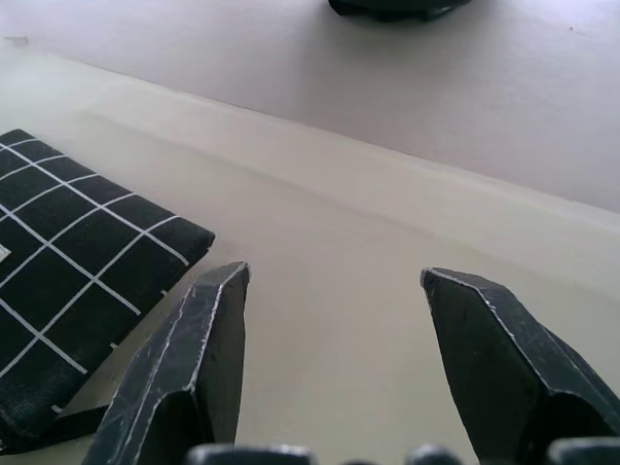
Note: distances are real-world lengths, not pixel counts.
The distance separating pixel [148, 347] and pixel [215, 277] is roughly 21 mm.
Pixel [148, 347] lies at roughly 64 mm from the camera.
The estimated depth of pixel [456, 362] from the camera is 82 mm.
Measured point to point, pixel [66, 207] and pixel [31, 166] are 54 mm apart.
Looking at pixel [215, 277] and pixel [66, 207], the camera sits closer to pixel [215, 277].
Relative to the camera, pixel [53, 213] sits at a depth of 229 mm.
